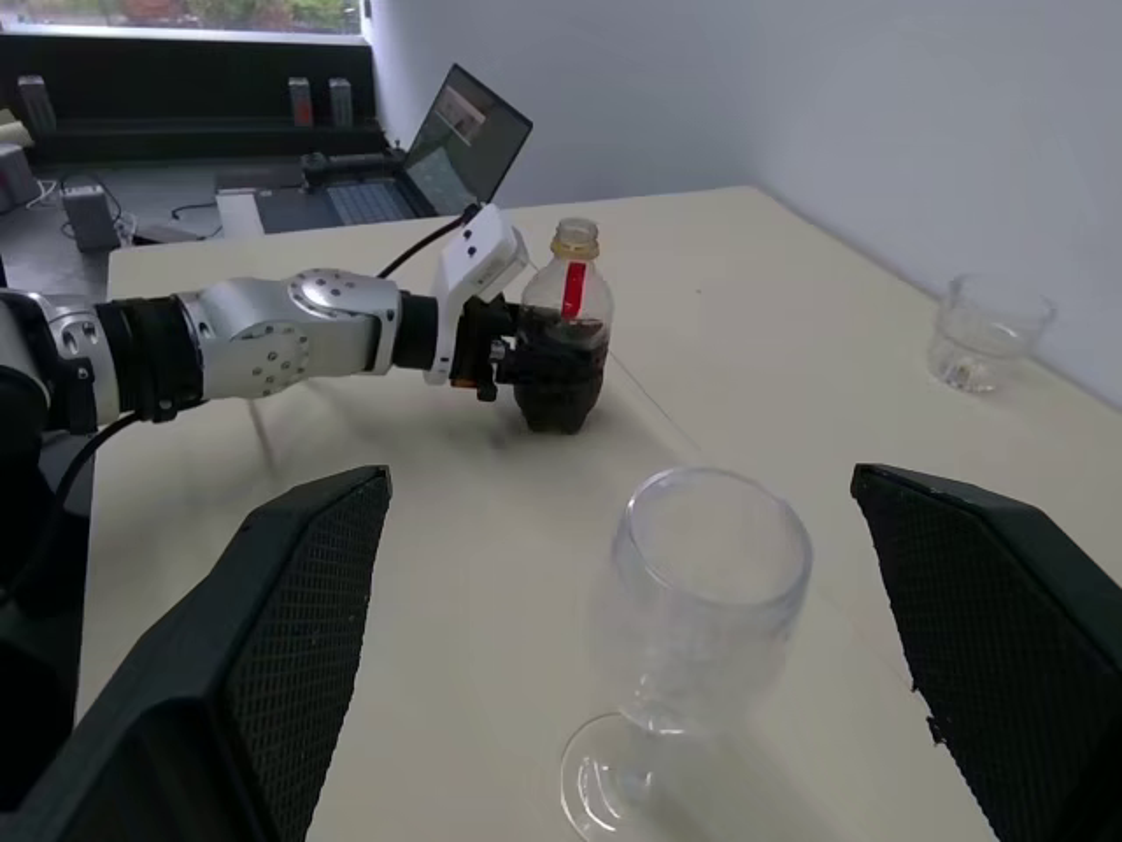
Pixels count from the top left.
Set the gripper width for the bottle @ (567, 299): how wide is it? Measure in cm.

Best guess: 5.9 centimetres.

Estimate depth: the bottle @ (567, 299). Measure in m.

Maybe 0.431 metres.

